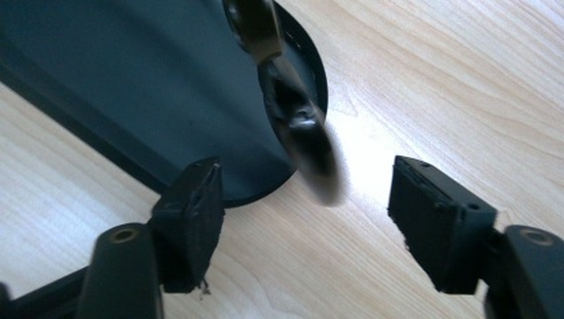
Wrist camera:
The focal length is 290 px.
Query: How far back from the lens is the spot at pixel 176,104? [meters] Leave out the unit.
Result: 0.223
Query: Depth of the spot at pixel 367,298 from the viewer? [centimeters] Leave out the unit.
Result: 22.6
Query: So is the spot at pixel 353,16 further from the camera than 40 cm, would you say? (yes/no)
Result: no
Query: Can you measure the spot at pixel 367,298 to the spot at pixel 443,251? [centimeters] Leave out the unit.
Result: 17.9
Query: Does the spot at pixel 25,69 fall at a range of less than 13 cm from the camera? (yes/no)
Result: no
